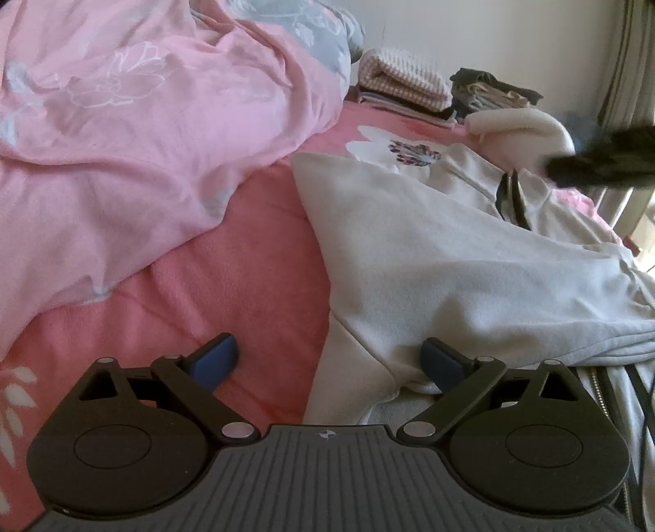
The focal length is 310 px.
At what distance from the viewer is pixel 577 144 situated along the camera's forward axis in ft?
3.73

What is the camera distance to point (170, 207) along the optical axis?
0.581 feet

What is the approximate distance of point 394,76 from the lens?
0.58 m

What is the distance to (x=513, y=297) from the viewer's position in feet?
0.52

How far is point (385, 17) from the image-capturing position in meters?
1.15

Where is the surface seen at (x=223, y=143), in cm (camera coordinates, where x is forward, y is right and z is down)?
(24.7, -9.2, -11.3)

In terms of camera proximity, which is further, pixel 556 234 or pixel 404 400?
pixel 556 234

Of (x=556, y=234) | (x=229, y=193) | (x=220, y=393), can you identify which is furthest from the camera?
(x=556, y=234)

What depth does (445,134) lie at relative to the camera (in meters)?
0.56

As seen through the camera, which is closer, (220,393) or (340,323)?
(220,393)

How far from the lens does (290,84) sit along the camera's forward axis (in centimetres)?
33.7

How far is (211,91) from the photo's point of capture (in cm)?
23.7

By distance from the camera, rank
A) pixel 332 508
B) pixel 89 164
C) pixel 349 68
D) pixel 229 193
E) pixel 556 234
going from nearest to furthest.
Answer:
pixel 332 508 → pixel 89 164 → pixel 229 193 → pixel 556 234 → pixel 349 68

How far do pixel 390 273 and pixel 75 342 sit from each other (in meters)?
0.17

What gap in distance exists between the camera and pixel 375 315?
15.1 cm

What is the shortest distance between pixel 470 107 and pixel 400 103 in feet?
0.69

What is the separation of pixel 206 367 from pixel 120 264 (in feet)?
0.33

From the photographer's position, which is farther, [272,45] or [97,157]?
[272,45]

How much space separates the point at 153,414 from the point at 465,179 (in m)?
0.34

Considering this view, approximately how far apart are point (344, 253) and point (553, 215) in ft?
1.08

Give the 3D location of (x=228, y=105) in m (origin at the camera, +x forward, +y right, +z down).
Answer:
(0.251, -0.093, -0.156)

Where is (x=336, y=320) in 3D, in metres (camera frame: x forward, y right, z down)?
(0.151, 0.005, 0.025)

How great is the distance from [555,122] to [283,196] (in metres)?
0.46
